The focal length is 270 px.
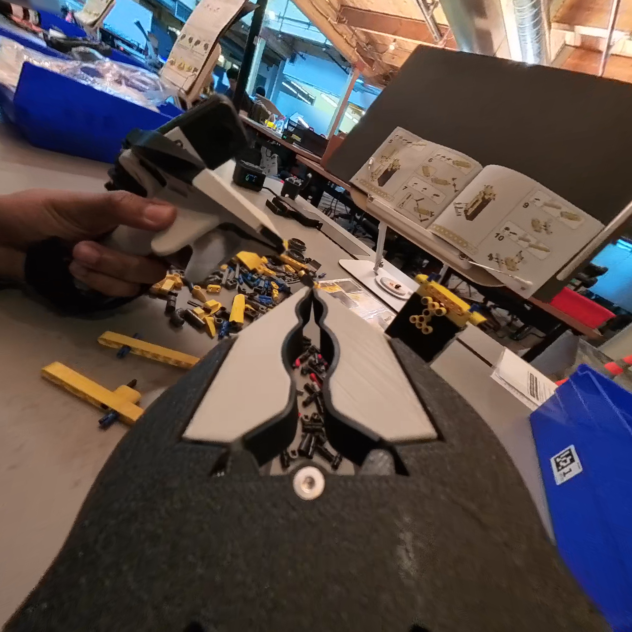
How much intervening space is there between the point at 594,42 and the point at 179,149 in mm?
5967

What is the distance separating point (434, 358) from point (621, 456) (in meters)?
0.162

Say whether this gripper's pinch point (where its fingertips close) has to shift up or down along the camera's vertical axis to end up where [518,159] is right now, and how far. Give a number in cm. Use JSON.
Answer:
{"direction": "up", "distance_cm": 21.5}

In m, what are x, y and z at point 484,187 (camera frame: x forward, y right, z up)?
(0.392, 0.249, 0.190)

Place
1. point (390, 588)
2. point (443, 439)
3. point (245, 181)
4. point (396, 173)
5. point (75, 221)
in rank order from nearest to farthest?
1. point (390, 588)
2. point (443, 439)
3. point (75, 221)
4. point (396, 173)
5. point (245, 181)

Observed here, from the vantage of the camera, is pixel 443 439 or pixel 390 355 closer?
pixel 443 439

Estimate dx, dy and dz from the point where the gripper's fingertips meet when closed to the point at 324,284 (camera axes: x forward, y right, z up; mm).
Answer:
(301, 14, 40)

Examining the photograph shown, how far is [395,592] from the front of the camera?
40mm

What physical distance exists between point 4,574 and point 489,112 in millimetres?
659

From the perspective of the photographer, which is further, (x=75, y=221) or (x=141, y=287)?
(x=141, y=287)

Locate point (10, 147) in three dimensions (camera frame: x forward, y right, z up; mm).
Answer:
(356, -411, 227)

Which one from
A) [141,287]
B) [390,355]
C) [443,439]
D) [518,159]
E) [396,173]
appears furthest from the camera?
[396,173]

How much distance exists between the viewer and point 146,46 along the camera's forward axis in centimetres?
406.5

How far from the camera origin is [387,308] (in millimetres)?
490

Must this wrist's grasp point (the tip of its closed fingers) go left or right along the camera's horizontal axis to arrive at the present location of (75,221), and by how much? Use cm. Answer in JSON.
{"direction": "left", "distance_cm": 15.6}

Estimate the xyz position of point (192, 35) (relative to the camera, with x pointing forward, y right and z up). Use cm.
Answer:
(111.0, -51.9, 117.6)

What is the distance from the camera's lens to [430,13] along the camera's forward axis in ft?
12.691

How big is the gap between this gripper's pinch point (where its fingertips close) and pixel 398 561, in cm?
12.3

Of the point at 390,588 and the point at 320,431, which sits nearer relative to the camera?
the point at 390,588

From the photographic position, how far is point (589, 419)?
0.283 metres

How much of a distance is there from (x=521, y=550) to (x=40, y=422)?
0.211 m

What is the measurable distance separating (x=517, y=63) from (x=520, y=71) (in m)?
0.016

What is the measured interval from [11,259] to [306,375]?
23.7 cm

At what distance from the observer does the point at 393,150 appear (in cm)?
48.7

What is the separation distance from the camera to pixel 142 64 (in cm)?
96.6

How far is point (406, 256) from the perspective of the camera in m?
2.142

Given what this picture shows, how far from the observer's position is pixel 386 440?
0.210ft
